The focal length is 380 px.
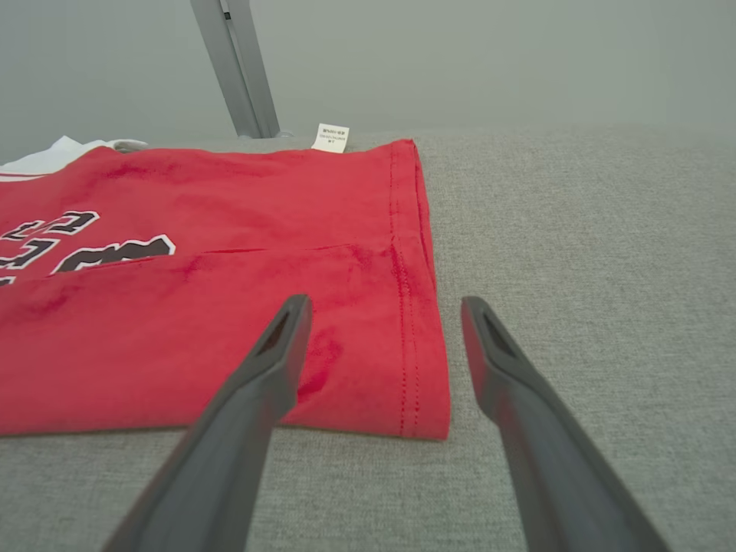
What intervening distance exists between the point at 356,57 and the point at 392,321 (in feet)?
1.713

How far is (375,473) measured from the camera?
0.140m

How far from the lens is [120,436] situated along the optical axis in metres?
0.155

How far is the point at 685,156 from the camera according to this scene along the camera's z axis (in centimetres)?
28.8

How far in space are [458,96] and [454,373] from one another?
0.553m

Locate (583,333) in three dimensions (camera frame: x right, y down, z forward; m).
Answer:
(0.100, 0.027, 0.174)

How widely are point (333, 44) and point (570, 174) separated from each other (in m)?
0.432

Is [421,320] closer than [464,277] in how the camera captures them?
Yes

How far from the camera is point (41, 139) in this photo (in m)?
0.652

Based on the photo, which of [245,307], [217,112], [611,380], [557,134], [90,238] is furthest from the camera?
[217,112]

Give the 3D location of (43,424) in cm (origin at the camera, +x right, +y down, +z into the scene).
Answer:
(-13.6, 6.2, 15.5)

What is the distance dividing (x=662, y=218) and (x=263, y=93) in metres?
0.572

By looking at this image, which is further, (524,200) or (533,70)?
(533,70)

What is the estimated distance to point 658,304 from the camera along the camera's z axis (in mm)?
184

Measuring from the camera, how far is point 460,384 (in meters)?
0.160

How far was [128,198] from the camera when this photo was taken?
0.850 ft

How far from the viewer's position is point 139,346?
17.2 centimetres

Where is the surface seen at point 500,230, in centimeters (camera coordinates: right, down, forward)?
(7.9, -2.7, 22.6)

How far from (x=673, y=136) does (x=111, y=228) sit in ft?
1.465

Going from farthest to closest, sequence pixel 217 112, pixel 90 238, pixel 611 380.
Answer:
pixel 217 112, pixel 90 238, pixel 611 380

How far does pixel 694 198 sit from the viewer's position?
244 millimetres

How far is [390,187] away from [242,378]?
0.647 ft

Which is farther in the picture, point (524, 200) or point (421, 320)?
point (524, 200)
